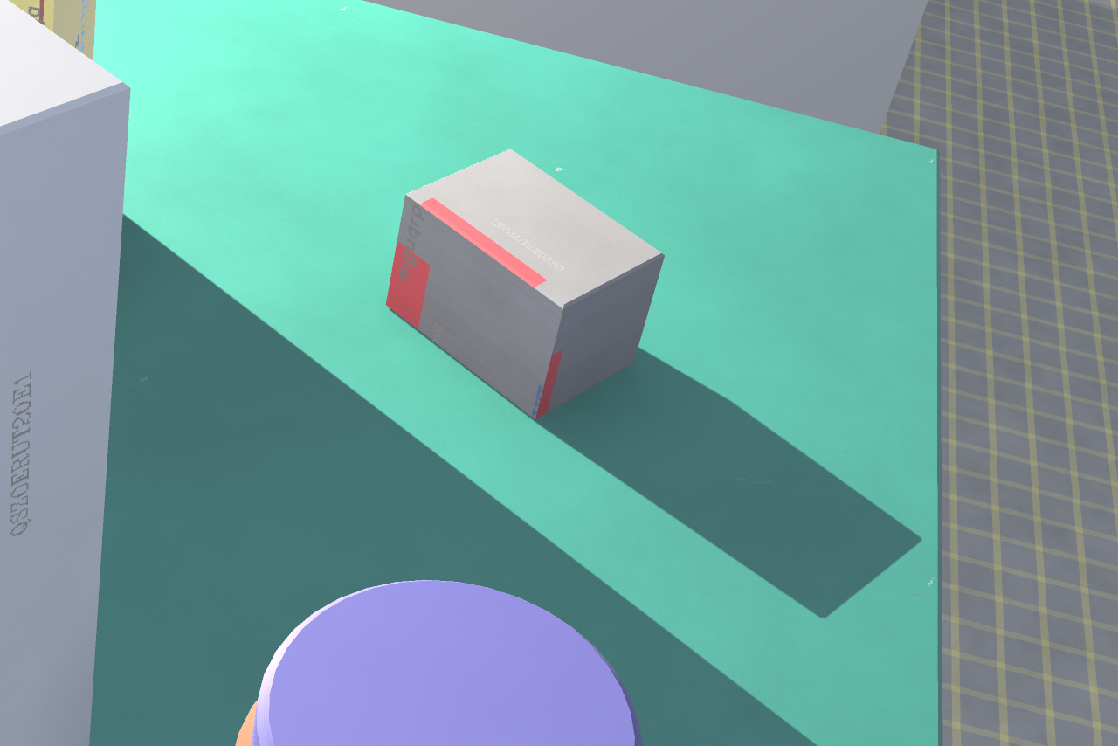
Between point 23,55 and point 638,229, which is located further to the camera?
point 638,229

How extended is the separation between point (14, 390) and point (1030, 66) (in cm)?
249.0

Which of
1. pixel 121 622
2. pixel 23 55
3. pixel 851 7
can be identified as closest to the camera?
pixel 23 55

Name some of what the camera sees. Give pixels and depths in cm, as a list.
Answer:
- box [522, 280]: 53.8 cm

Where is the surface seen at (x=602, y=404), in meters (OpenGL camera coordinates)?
(0.013, -0.009, -0.571)

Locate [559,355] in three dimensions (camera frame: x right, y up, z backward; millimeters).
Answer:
(0, 5, -546)

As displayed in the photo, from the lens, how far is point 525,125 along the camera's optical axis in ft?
2.239

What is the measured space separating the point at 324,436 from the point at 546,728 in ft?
0.669

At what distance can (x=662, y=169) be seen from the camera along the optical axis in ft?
2.224

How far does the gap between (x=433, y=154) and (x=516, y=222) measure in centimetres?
10.8

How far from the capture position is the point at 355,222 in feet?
2.023

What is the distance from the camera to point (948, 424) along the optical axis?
6.437 ft

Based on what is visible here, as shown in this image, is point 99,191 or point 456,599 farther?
point 456,599

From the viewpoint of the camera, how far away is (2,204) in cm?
25.7

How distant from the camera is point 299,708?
340mm

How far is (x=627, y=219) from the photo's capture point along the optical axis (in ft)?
2.130

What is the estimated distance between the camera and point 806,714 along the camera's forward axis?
491mm

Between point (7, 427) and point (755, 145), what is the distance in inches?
18.02
